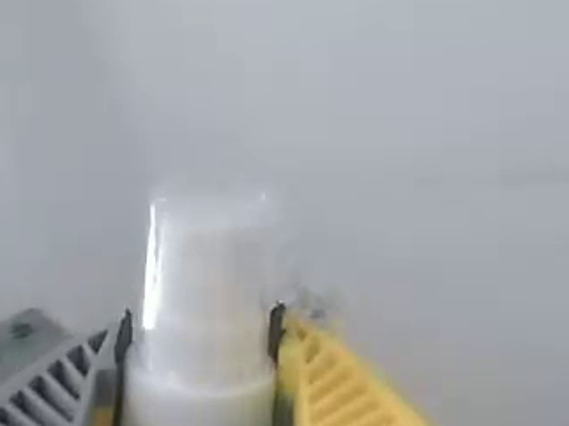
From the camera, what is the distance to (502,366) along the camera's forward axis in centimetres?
61.4

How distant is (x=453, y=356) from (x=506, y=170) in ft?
0.556

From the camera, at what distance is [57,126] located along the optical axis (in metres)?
0.996

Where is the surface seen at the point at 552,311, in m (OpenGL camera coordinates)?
(0.181, -0.067, -0.566)

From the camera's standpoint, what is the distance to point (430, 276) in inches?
24.98

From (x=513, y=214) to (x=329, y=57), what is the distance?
0.186 metres

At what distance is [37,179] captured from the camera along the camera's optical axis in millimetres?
1091

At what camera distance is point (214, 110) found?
760 mm

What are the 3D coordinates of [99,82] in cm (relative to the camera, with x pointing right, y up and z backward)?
(-20.8, 14.8, -89.2)

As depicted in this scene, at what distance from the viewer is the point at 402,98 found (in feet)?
1.954

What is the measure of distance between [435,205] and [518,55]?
0.135 meters

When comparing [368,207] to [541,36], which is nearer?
[541,36]

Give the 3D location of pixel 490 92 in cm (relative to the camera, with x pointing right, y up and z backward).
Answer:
(13.5, 8.0, -54.2)

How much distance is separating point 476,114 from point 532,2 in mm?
84

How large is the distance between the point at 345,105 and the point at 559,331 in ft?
0.744

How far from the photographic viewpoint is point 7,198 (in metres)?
1.167

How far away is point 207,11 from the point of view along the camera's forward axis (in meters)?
0.719

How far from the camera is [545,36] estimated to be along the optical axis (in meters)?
0.501

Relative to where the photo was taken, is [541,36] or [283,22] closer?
[541,36]

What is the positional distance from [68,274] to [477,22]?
75.9 cm
